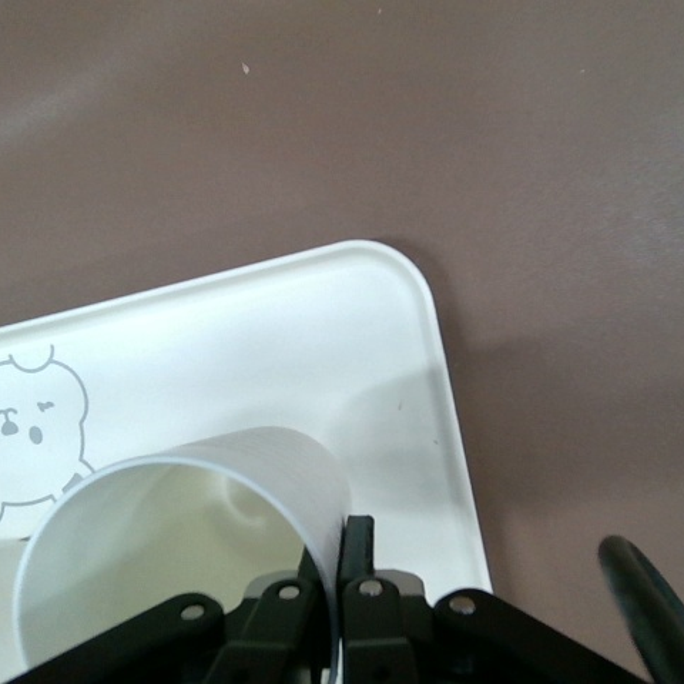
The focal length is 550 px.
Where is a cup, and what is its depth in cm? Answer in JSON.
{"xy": [208, 516], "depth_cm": 20.5}
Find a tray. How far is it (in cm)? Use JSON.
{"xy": [315, 342], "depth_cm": 25.2}
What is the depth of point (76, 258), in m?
0.277
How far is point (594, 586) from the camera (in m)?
0.241
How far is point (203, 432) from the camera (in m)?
0.269
